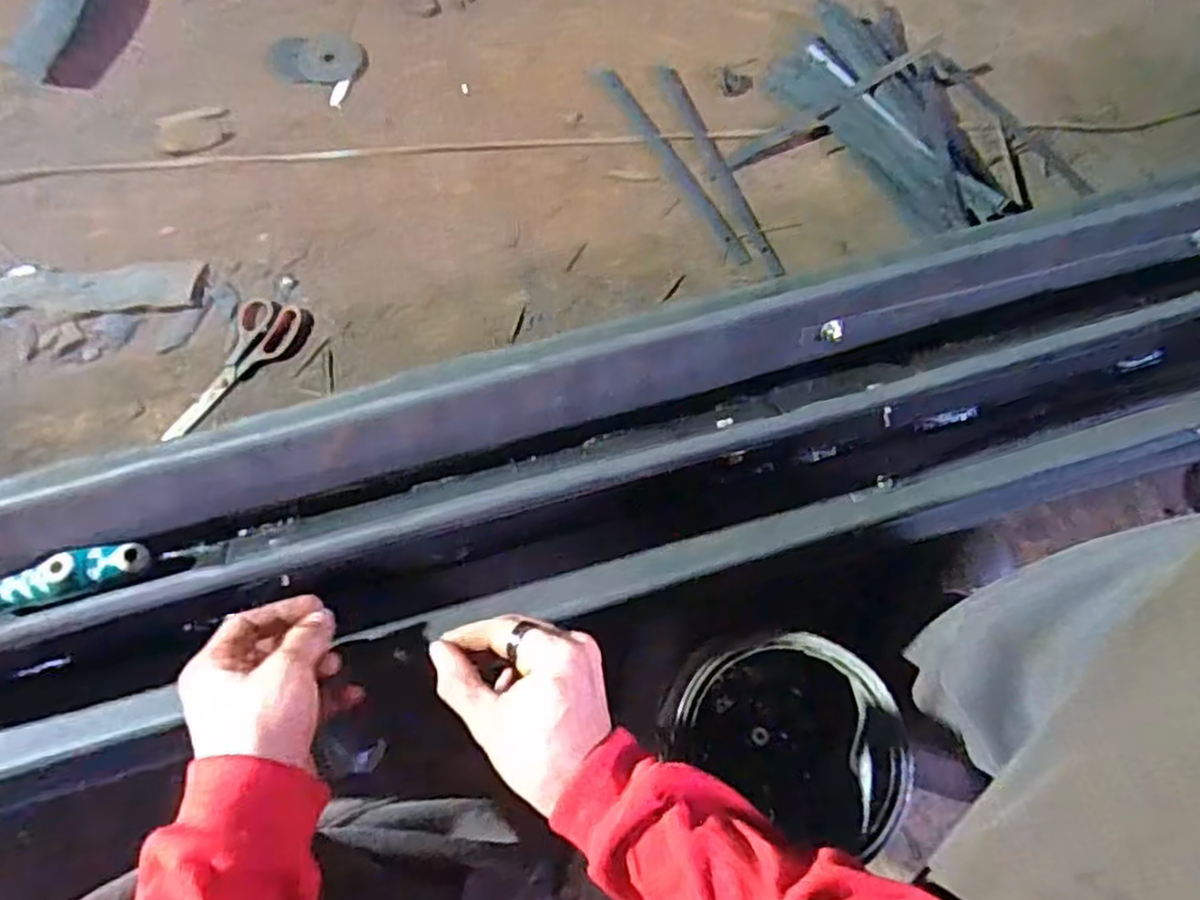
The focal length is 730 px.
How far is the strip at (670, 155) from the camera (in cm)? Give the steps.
Endpoints: (599, 70), (745, 263)
Actual size ≈ 30.3 cm
Size in pixels = sqrt((745 - 599)^2 + (263 - 70)^2) = 242 px
Distance = focal length * actual size / size in pixels = 730 * 30.3 / 242 = 91.4 cm
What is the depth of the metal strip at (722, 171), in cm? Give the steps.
Endpoints: (662, 67), (774, 277)
Actual size ≈ 29.8 cm
Size in pixels = sqrt((774 - 662)^2 + (277 - 67)^2) = 238 px
Distance = focal length * actual size / size in pixels = 730 * 29.8 / 238 = 91.4 cm
